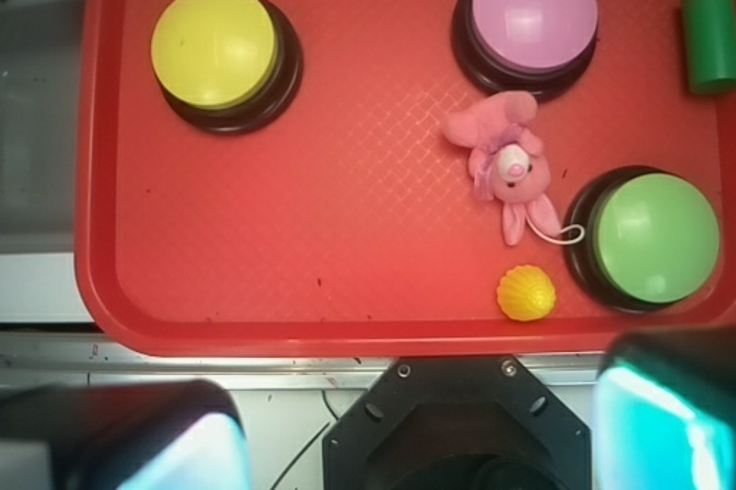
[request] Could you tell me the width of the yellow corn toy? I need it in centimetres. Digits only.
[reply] 3.7
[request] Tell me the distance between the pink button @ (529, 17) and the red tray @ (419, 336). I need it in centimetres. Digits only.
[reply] 20.9
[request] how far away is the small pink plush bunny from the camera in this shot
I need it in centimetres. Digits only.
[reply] 28.3
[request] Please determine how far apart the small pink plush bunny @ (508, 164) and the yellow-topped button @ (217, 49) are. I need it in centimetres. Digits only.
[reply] 19.0
